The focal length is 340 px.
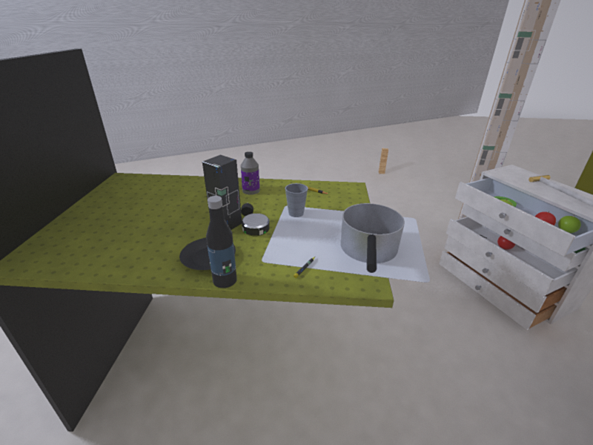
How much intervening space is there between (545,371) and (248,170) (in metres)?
1.517

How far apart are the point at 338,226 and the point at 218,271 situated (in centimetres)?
43.3

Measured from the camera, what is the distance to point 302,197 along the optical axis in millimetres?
1086

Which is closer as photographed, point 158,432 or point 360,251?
point 360,251

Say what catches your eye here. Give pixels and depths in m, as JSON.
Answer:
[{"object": "cup", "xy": [296, 199], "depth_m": 1.082}, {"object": "can", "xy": [256, 225], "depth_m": 1.018}, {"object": "pot", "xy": [371, 224], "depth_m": 1.046}, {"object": "bottle", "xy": [220, 246], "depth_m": 0.770}]

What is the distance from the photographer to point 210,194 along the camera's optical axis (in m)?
1.005

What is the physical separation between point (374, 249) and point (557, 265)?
121.6cm

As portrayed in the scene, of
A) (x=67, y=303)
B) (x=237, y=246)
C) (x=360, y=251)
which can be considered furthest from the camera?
(x=67, y=303)

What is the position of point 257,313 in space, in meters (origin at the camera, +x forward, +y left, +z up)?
(1.731, 0.198, -0.462)

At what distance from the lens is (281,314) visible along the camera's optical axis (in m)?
1.725

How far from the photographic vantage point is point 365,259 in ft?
3.026

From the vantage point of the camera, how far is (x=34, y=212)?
1020 mm

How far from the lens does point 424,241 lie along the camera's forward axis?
229.9 centimetres

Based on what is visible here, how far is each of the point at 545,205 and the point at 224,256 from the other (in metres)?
1.630

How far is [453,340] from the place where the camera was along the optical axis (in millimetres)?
1604

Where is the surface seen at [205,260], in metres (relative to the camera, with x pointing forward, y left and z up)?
(0.920, 0.246, -0.103)

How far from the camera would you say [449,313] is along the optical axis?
1.747 m

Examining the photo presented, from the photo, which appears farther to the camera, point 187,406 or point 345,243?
point 187,406
